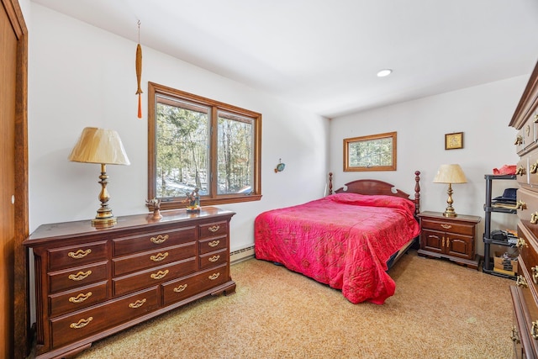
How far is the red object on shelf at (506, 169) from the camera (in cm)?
261.9
